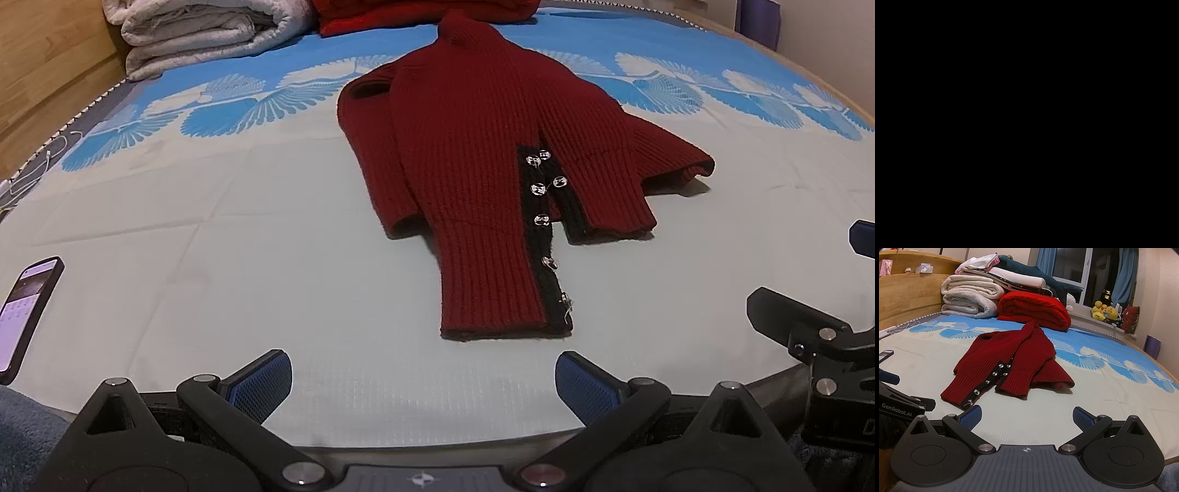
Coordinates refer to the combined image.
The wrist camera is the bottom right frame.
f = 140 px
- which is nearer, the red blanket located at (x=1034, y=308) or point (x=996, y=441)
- Point (x=996, y=441) is closer to the camera.
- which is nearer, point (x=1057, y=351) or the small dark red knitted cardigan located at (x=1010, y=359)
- The small dark red knitted cardigan located at (x=1010, y=359) is closer to the camera.
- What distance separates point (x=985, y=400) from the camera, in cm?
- 28.2 centimetres or so.
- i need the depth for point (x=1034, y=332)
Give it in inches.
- Approximately 24.8 inches.
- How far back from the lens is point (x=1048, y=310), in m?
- About 0.973 metres from the camera.
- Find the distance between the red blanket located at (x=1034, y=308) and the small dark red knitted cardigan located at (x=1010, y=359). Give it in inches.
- About 29.5 inches apart.
